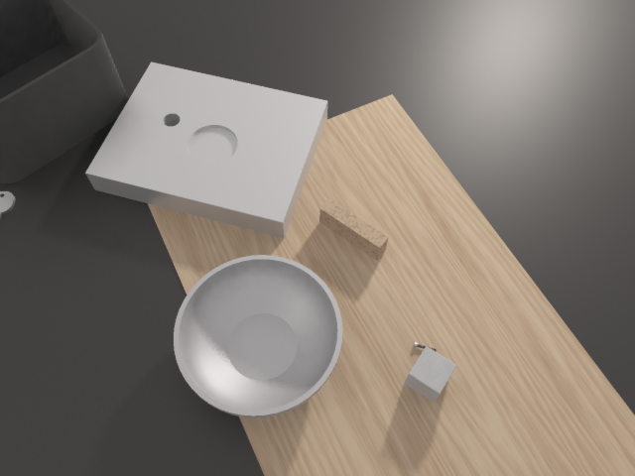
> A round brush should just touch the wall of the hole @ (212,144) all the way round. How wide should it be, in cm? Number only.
5
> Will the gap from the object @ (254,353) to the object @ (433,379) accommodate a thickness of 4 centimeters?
Yes
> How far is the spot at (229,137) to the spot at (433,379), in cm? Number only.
29
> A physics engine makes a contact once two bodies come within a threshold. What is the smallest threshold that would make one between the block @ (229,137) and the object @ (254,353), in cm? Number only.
4
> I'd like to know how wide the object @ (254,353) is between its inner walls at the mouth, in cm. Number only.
12
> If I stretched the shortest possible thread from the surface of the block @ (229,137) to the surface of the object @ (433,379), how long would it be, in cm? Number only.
16
